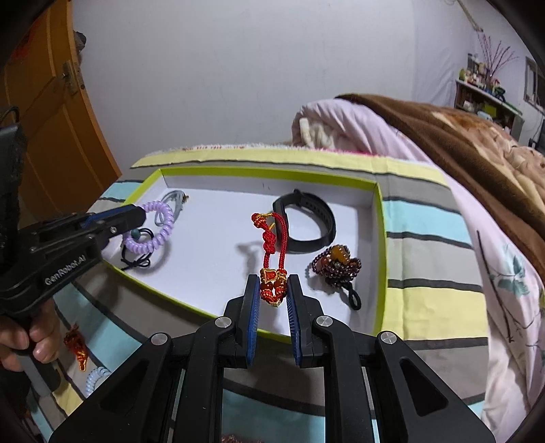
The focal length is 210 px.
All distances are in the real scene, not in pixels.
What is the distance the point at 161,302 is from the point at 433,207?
299mm

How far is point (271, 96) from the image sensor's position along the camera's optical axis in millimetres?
1037

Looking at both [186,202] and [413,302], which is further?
[186,202]

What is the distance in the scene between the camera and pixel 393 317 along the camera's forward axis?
0.413 ft

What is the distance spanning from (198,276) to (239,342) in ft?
0.378

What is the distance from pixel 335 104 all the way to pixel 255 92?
0.739 meters

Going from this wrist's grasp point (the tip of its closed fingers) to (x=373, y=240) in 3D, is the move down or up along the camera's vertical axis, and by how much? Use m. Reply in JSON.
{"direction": "up", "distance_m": 0.026}

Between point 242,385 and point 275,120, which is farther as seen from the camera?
point 275,120

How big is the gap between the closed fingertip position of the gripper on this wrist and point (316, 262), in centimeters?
4.8

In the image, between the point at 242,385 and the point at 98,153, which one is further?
the point at 98,153

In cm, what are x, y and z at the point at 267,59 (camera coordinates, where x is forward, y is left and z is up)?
(86.8, 1.7, 92.3)

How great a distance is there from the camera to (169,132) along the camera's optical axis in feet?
3.424

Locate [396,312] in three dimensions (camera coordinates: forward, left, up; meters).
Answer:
(0.128, -0.094, -0.062)

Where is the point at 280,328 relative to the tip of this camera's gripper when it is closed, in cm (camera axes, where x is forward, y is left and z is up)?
(0.7, -0.6, -3.4)

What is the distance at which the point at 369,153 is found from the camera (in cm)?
38.7

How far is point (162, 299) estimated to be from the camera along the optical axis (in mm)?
160

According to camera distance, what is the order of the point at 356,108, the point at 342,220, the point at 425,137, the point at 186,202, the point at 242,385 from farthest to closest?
the point at 356,108 > the point at 425,137 > the point at 186,202 > the point at 342,220 > the point at 242,385

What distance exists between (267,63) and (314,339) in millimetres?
1248

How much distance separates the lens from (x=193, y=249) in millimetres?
193

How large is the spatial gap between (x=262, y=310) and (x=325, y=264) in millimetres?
57

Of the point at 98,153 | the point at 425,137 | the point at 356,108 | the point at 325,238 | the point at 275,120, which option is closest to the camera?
the point at 325,238

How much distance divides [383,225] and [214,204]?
178mm

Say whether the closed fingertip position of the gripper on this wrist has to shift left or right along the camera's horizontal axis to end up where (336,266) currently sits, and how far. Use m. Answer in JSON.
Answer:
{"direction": "right", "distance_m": 0.044}

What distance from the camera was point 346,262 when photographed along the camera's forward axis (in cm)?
13.8

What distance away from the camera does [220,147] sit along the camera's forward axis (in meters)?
0.344

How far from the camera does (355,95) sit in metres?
0.469

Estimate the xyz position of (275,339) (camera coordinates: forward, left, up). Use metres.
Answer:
(0.120, -0.003, -0.070)
